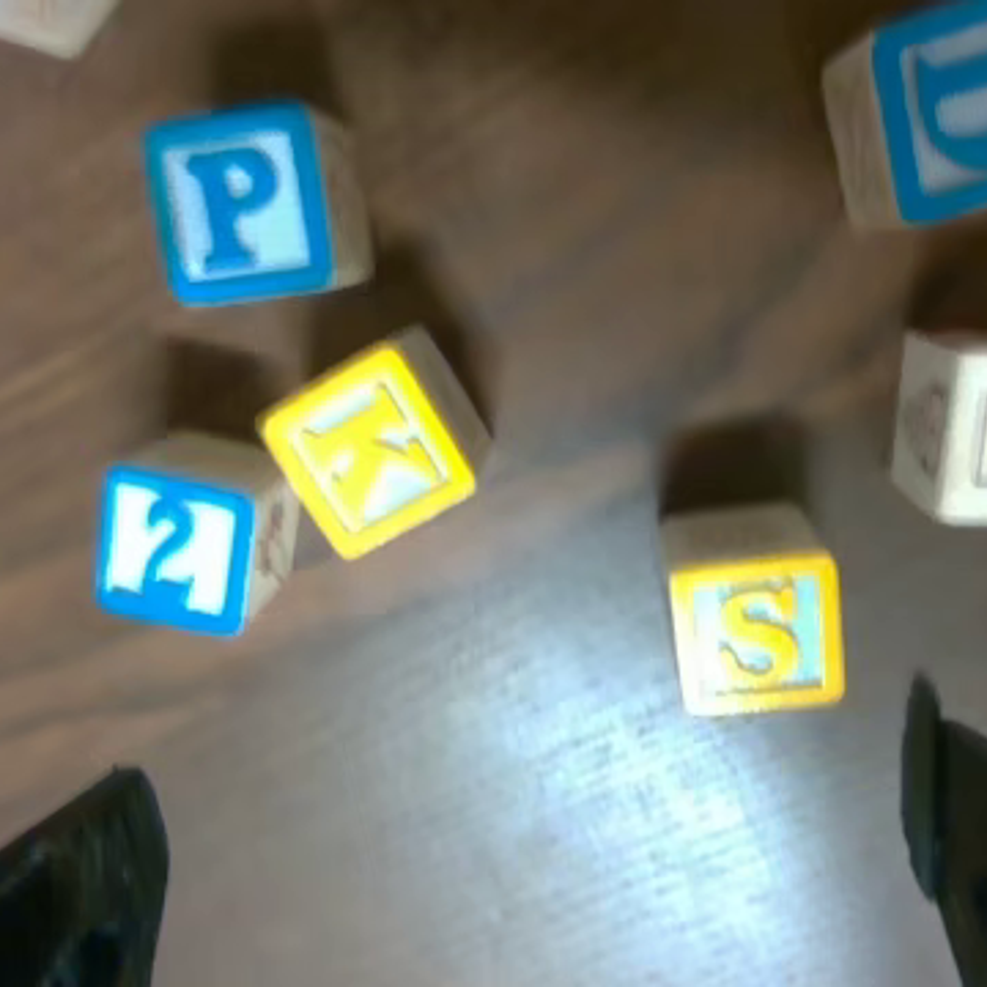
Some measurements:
Q1. gripper close to the cube at (x=259, y=206): should it move right or left to back off?
A1. right

Q2. Right or left? Which way must the block at (x=960, y=86) be moved for it to appear horizontally centred in the photo?
A2. left

Q3. robot gripper, reach the cube at (x=259, y=206): which vertical image direction?
A3. up

